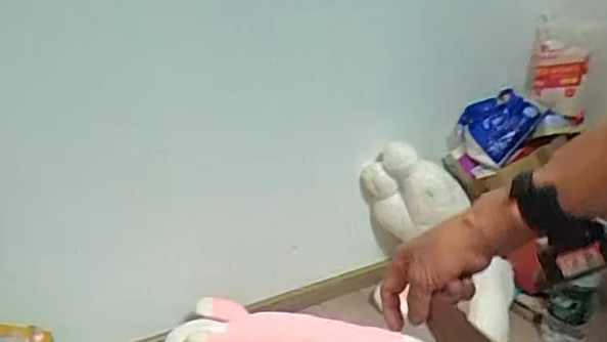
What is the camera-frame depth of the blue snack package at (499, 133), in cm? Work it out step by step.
Edges: (523, 97), (470, 157)
True span parallel to the image plane ~ 22.7 cm
Span in pixels = sqrt((523 - 470)**2 + (157 - 97)**2) = 80 px
Focal length ~ 590 px
Distance = focal length * true span / span in pixels = 590 * 22.7 / 80 = 167.4 cm
